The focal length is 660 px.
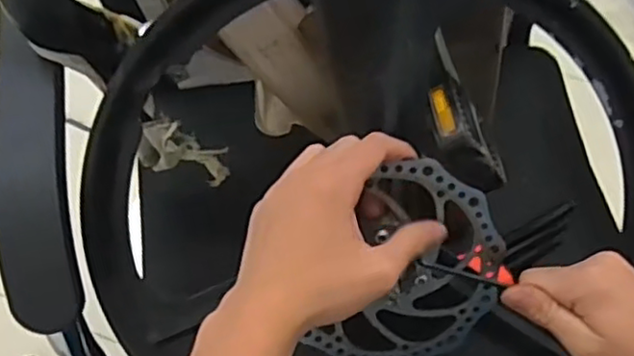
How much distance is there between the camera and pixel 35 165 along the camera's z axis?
45.2 centimetres

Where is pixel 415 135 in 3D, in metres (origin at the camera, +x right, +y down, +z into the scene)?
(0.069, -0.028, 0.455)

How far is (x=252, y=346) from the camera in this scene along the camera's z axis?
32.0 centimetres

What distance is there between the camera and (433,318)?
1.462ft

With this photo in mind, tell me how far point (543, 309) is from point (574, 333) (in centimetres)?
2.3

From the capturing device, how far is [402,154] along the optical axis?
40.2 cm

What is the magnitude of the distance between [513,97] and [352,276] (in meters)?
0.407

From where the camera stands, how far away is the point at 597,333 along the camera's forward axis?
14.44 inches

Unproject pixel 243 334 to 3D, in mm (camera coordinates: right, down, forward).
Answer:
(-35, 78, 325)

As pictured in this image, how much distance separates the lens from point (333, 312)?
0.361 m

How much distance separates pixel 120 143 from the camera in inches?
18.35

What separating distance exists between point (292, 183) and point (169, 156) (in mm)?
235

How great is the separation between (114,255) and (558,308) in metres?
0.308

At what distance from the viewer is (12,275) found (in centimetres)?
43.3

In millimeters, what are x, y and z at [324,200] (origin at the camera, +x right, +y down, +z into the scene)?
(6, 14, 373)

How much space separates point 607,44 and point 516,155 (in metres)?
0.279

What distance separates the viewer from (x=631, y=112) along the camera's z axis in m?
0.443
